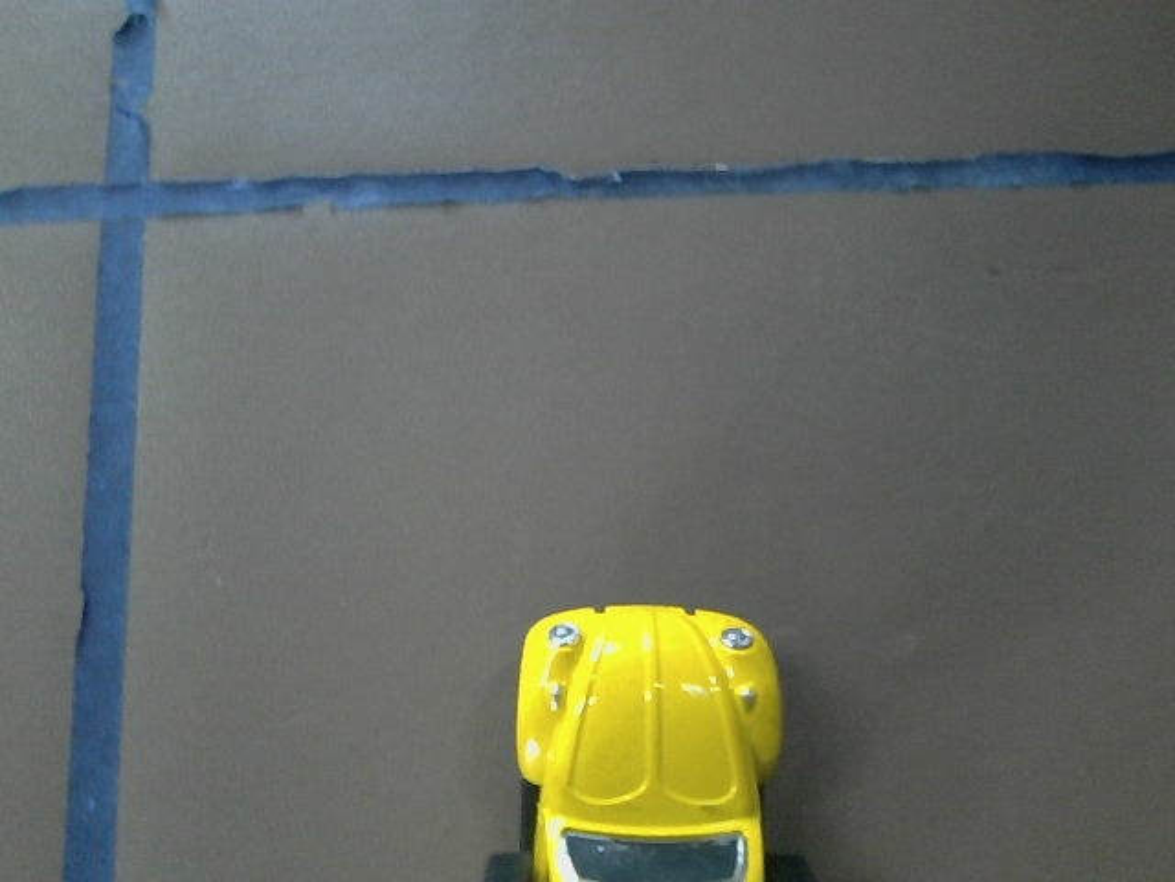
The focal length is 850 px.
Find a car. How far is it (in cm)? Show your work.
Position in the image: (650, 706)
Endpoints: (516, 743), (781, 743)
Apparent span = 781 - 516 = 265 px
True span ≈ 4.7 cm
Distance = focal length × true span / apparent span = 850 × 4.7 / 265 = 15.1 cm
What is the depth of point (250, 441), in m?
0.189
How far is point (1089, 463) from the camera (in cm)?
19.7
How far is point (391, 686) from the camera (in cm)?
17.9
